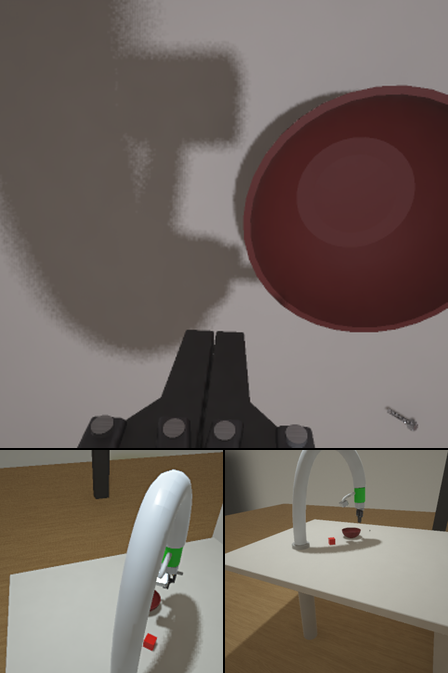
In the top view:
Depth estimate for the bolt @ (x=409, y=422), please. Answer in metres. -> Approx. 0.246 metres
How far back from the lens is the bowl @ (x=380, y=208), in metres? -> Approx. 0.188 metres
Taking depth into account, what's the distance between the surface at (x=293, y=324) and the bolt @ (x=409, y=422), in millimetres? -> Approx. 112 millimetres
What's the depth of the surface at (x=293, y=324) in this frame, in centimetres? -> Approx. 22.7 centimetres
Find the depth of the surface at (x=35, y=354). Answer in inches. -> Approx. 10.0 inches
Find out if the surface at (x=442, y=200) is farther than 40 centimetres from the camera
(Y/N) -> N
